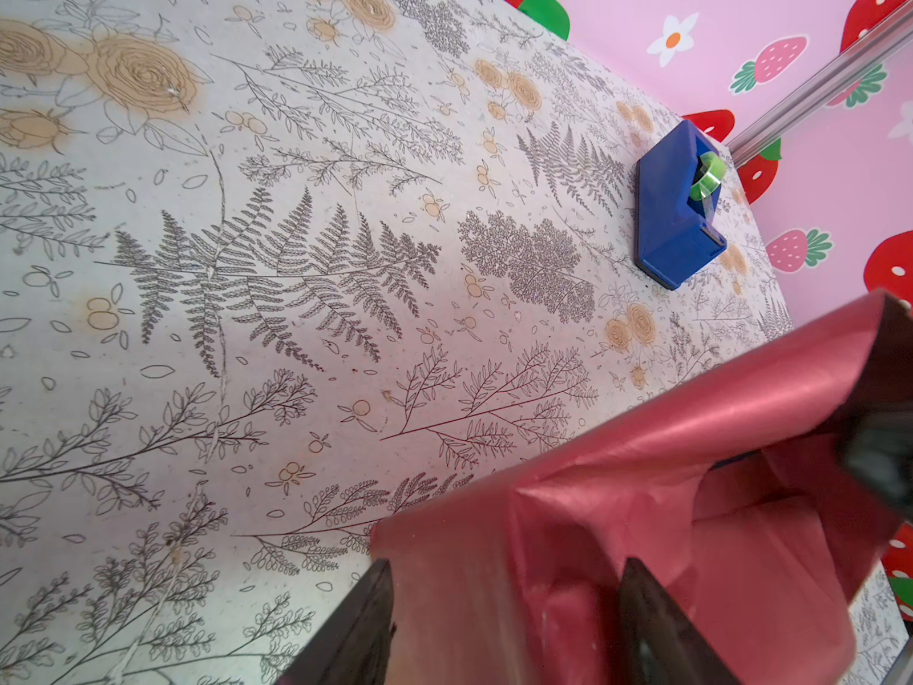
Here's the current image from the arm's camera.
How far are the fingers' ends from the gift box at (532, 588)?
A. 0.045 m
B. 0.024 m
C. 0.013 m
C.
